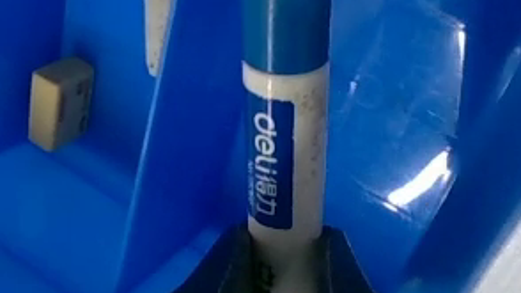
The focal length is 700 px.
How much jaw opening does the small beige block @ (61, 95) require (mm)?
~22mm.
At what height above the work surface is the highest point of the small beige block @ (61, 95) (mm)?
~26mm.
